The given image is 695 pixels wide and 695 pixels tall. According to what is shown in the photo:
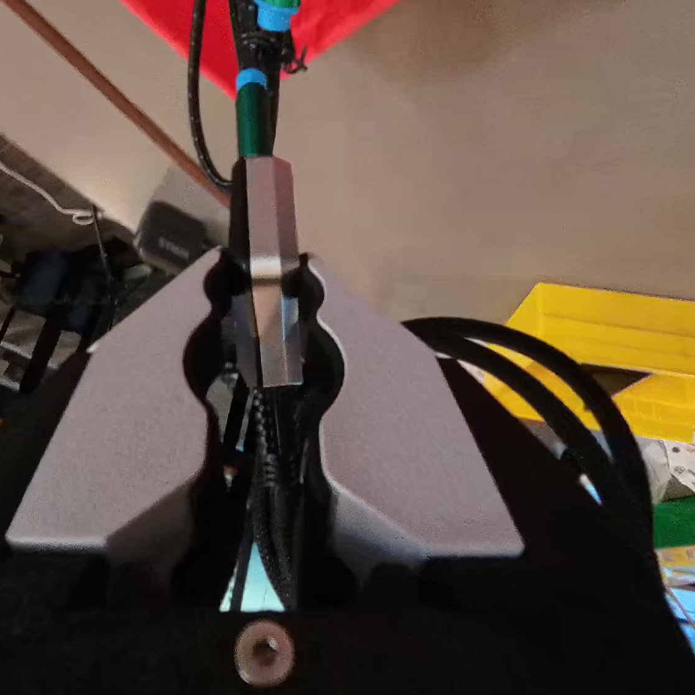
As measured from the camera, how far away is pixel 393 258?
62.7cm

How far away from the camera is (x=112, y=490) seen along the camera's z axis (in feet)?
0.218

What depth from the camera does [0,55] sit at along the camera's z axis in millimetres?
383

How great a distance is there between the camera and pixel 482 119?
1.409ft

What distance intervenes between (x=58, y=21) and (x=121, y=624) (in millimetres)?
475

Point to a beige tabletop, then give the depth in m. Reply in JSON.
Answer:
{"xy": [565, 99], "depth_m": 0.408}

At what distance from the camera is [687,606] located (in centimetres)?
289.3

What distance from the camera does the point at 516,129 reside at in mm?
438

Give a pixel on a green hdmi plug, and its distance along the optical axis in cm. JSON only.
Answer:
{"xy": [253, 125], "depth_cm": 14.0}

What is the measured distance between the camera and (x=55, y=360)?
9.572 ft

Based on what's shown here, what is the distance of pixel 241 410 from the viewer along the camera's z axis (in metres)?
2.674

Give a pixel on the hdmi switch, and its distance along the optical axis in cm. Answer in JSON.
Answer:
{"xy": [266, 279], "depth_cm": 12.5}

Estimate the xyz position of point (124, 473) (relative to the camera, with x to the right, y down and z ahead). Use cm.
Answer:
(-3.3, 1.8, 6.9)

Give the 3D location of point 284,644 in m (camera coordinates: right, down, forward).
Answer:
(-0.007, 0.030, 0.053)
